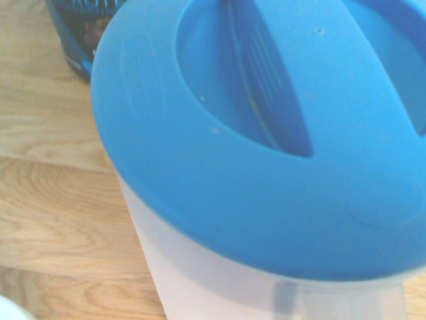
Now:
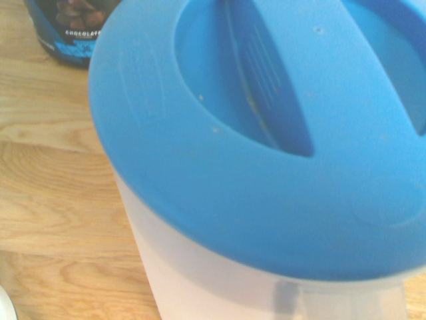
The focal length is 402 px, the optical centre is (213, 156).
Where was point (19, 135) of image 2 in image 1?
[46, 155]
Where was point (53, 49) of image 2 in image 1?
[80, 69]
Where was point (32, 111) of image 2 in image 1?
[59, 131]
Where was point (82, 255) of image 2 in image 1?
[106, 277]
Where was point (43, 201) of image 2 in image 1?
[69, 221]
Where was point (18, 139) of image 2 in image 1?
[45, 159]
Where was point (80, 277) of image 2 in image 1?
[104, 299]
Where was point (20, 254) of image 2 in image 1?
[46, 274]
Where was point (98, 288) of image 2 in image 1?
[121, 310]
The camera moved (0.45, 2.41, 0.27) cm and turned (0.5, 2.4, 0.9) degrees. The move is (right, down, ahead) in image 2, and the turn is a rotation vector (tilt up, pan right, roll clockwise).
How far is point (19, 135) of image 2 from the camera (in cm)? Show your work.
Match in image 1: (46, 155)
Lens distortion: small
Without the rotation = (46, 155) rotated by (-0.5, -2.4, -0.9) degrees = (26, 161)
Shift in y = 161 - 135 = 26 px
Pixels from centre = 161 - 156 = 5 px
Depth = (focal length · move down - pixels from centre · move ahead) / shift = (402 · 2.41 - 5 · 0.27) / 26 = (968.82 - 1.35) / 26 = 967.47 / 26 = 37.2 cm
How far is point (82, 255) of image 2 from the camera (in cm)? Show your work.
Match in image 1: (106, 277)
Lens distortion: small
Without the rotation = (106, 277) rotated by (-0.5, -2.4, -0.9) degrees = (89, 284)
Shift in y = 284 - 255 = 29 px
Pixels from centre = 284 - 156 = 128 px
Depth = (focal length · move down - pixels from centre · move ahead) / shift = (402 · 2.41 - 128 · 0.27) / 29 = (968.82 - 34.56) / 29 = 934.26 / 29 = 32.2 cm
